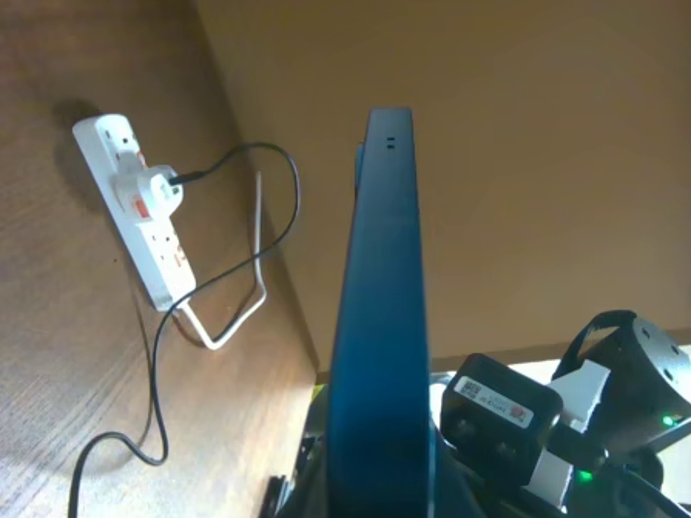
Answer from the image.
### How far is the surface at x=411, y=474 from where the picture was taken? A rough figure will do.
0.07 metres from the camera.

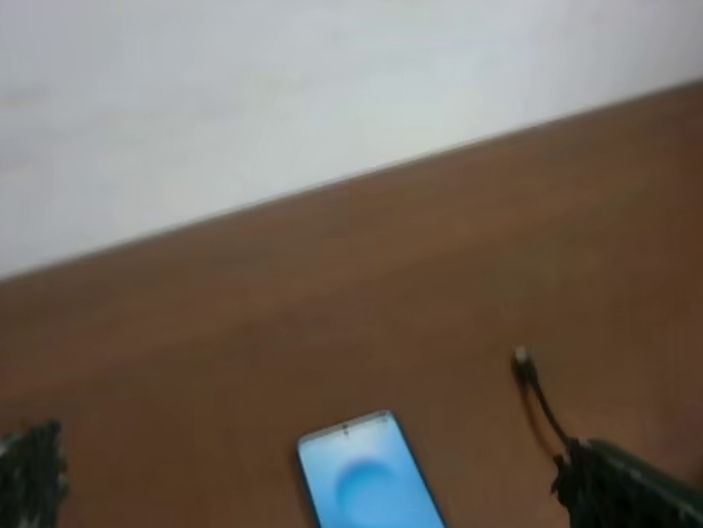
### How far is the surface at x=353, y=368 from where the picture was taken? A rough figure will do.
0.43 metres from the camera.

